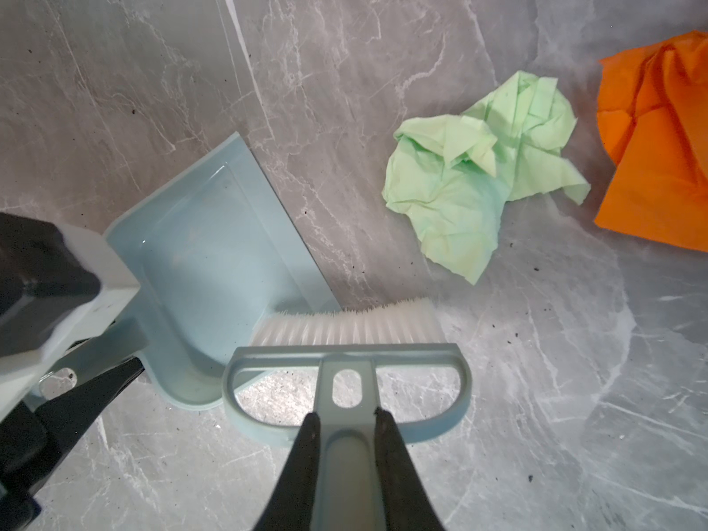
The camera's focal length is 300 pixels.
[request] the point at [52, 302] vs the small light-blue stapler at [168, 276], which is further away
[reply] Not in frame.
[request] Any dustpan in view? Write 1 for yes and 0 for no.
[reply] 1
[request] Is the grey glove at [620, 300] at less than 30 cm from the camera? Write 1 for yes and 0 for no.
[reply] Not in view.
